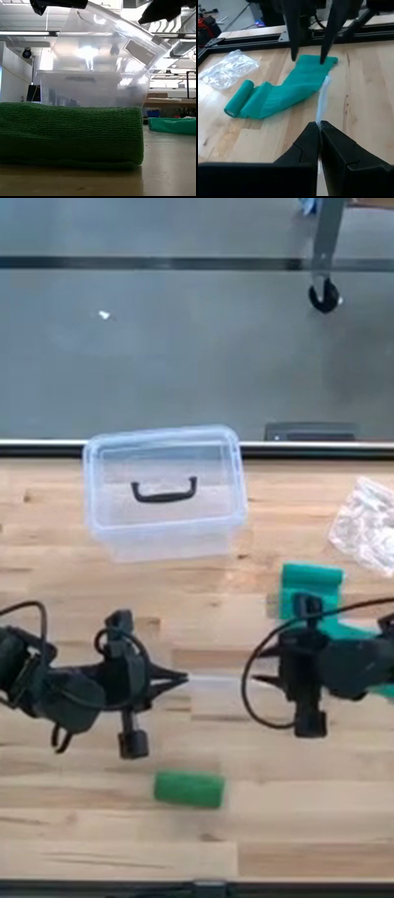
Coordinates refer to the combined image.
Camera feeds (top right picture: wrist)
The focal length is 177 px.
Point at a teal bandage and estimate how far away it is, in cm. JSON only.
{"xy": [283, 93], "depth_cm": 40.4}
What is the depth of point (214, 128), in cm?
40.1
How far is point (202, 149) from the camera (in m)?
0.365
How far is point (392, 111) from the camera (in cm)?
34.9
